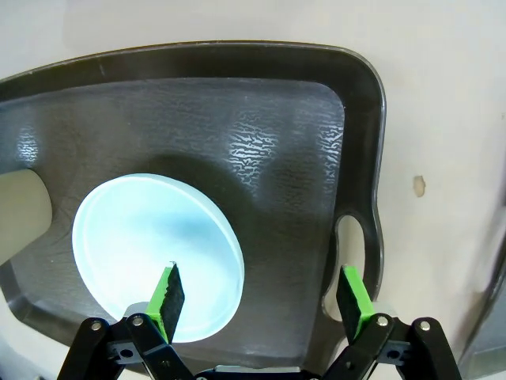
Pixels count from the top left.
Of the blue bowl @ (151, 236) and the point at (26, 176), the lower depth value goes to the blue bowl @ (151, 236).
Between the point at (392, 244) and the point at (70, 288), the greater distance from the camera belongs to the point at (70, 288).
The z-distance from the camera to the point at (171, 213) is 159 mm.
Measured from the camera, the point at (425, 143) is 175 mm away.
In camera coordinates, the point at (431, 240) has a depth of 193 mm.
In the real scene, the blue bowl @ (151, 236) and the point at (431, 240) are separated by 203 mm, point to point.
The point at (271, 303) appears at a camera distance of 220 mm.
